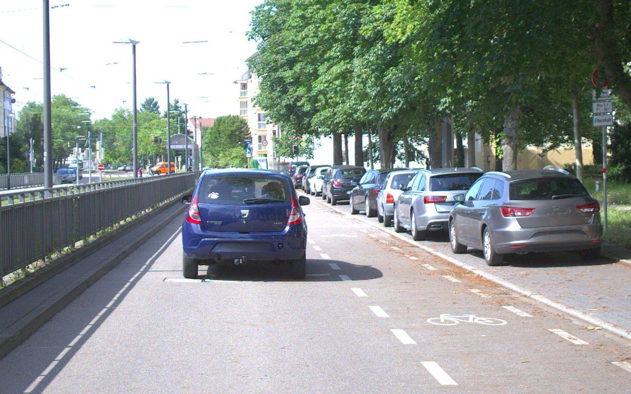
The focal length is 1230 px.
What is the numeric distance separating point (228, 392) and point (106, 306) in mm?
5136

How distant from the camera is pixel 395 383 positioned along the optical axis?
29.3 ft

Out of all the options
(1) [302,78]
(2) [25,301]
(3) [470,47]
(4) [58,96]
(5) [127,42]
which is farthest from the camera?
(1) [302,78]

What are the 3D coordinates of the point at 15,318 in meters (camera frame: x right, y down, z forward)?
(-2.76, 1.11, 11.27)

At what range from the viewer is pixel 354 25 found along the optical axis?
44.2 m

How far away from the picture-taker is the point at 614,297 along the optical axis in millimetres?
14245

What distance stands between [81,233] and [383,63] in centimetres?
2524

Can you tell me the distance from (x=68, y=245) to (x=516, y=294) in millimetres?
6034

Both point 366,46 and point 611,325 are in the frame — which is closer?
point 611,325

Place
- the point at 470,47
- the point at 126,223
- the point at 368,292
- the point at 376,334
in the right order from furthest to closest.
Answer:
the point at 126,223 > the point at 470,47 > the point at 368,292 > the point at 376,334

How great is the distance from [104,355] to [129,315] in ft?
8.54

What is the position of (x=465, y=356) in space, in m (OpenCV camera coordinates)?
(1.23, 1.30, 10.09)

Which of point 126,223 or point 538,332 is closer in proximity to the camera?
point 538,332

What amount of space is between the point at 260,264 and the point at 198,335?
527cm

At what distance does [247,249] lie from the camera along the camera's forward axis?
15962 millimetres

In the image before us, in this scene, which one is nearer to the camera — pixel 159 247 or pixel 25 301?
pixel 25 301

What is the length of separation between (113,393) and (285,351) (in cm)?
214

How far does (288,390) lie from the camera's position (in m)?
8.51

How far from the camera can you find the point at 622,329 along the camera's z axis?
11727 mm

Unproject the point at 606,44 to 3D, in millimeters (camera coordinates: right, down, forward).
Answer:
(4852, -2523, 20496)

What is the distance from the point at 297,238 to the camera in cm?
1594

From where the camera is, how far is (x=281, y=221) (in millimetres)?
15925

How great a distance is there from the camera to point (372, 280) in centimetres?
1694
